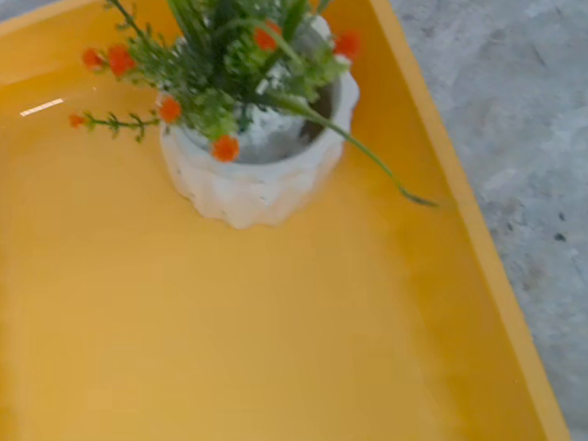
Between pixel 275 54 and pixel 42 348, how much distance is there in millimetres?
205

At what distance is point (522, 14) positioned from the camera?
0.361m

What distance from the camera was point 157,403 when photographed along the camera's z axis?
0.966 feet

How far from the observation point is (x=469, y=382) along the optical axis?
299mm

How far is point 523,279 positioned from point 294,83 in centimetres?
17.5

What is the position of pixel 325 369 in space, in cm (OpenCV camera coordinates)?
(1.2, 7.1, 31.2)

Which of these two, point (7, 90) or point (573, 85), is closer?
point (7, 90)

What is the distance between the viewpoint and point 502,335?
0.889 feet

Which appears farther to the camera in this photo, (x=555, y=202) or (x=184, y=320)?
(x=555, y=202)

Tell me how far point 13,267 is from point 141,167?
97mm

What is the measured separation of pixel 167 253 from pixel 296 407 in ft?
0.325

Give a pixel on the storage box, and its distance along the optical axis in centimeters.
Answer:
(93, 399), 28.9 centimeters

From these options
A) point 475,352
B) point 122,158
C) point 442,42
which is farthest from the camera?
point 442,42

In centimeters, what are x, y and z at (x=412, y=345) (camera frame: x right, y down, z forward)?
(5.2, 5.8, 31.9)

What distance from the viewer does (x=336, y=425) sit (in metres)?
0.308

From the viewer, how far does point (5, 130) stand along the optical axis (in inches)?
12.14

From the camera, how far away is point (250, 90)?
0.702 feet

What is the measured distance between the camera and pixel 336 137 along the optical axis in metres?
0.264
